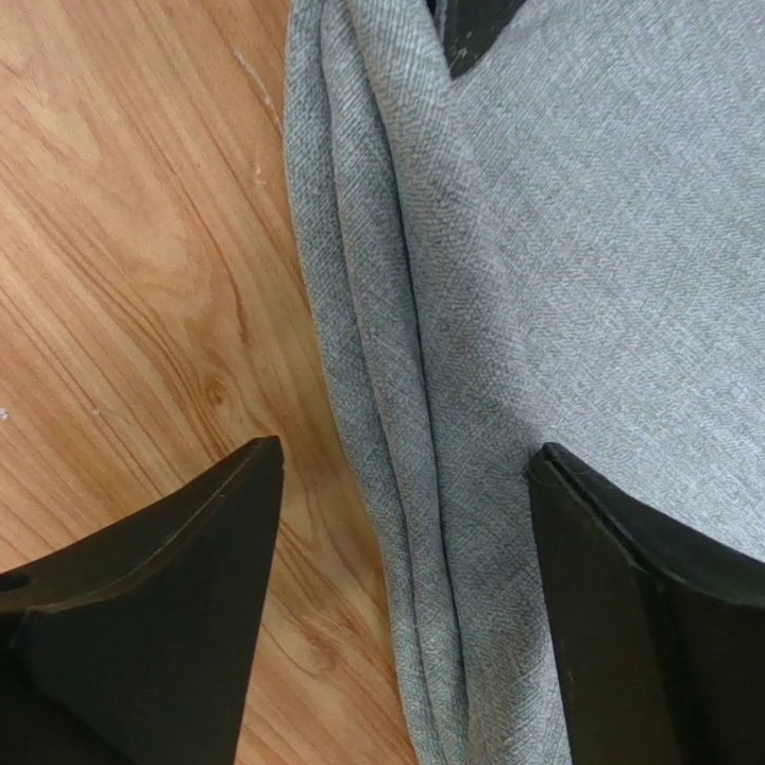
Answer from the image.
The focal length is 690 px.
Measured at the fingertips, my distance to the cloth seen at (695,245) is 10 cm.
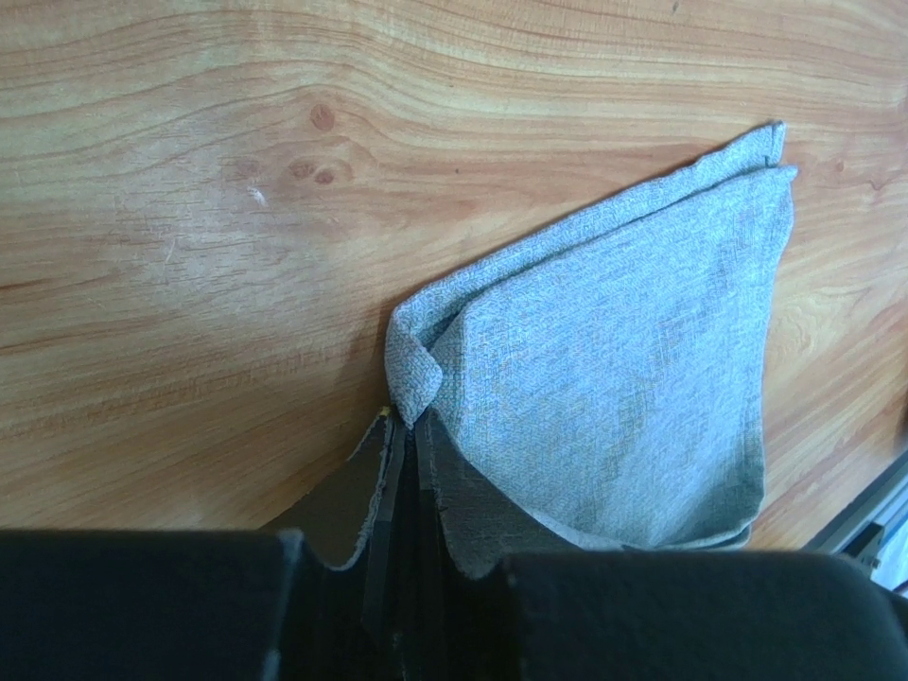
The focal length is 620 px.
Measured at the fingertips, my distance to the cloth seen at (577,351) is 7 cm.
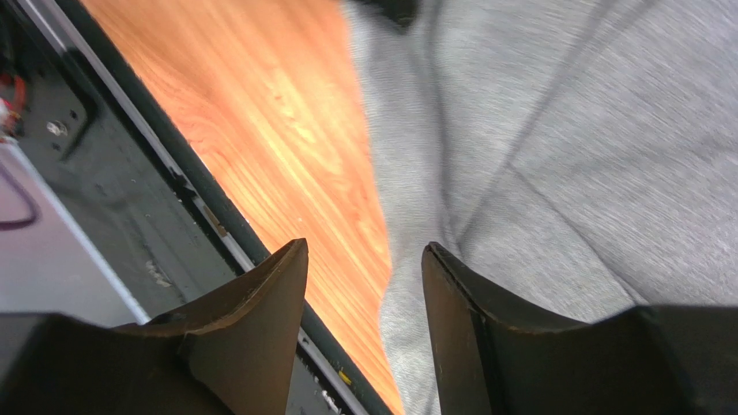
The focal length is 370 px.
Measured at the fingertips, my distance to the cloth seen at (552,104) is 12 cm.
